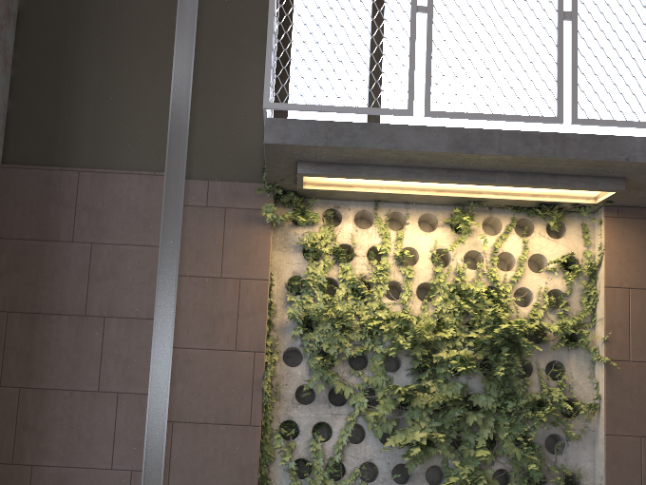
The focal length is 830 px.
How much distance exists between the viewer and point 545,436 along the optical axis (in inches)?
223

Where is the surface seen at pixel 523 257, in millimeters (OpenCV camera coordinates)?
(1418, 111, 5978)

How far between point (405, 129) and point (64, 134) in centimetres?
239

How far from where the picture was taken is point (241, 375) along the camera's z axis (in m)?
5.56

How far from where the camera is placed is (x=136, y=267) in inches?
220

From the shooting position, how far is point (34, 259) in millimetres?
5583

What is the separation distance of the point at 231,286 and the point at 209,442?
1073mm

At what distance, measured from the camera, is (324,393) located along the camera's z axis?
18.6ft

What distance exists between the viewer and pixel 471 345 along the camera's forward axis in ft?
18.9

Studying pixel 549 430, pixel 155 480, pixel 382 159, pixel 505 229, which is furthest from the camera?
pixel 505 229

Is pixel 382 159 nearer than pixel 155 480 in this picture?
No

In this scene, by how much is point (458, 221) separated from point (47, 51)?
10.2 ft

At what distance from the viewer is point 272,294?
584 cm

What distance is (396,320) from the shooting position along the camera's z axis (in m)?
5.69

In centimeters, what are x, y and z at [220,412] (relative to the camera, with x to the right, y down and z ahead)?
(-69, 114, 549)

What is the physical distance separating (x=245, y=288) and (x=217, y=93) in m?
1.44

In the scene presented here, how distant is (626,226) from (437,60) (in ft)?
5.99

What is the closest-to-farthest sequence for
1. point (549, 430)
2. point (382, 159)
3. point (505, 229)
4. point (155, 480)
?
point (155, 480)
point (382, 159)
point (549, 430)
point (505, 229)

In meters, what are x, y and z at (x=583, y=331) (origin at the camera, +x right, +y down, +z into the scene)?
(1.82, 0.63, 5.88)

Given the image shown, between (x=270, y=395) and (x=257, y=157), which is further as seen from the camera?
(x=257, y=157)

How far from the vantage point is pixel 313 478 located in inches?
218

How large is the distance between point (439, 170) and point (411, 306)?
1.03 meters

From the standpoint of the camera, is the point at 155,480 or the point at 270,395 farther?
the point at 270,395
